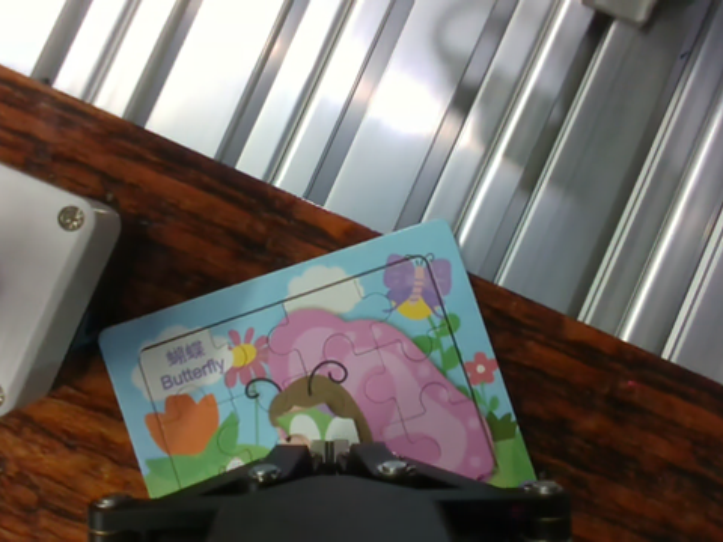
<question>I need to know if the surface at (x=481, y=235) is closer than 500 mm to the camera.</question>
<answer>Yes</answer>
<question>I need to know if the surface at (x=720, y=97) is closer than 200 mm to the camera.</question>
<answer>No</answer>
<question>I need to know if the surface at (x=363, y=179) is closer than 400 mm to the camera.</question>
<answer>Yes</answer>
